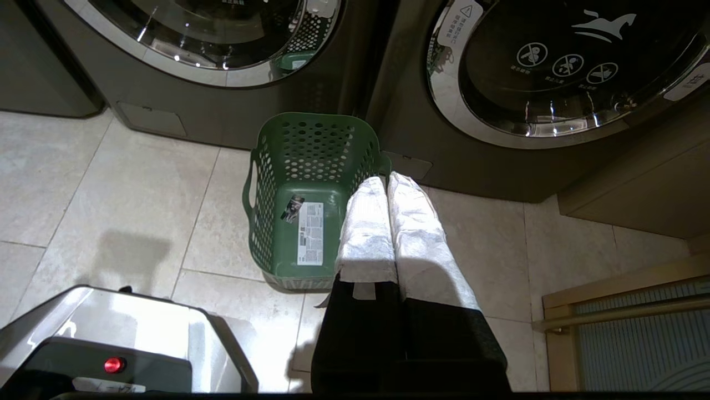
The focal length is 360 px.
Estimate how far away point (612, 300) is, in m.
0.848
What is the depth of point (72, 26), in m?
0.741
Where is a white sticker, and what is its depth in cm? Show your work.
Position in the image: (312, 209)
Opposite edges: (310, 265), (311, 202)
Size in the image = sqrt((311 - 310)^2 + (265 - 202)^2) = 63 px
Real size: about 19.0 cm
Distance from the camera = focal length * real size / size in the image = 360 * 19.0 / 63 = 108.6 cm
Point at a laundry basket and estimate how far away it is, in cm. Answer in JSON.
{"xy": [317, 156], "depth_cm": 98.4}
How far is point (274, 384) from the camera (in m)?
0.875
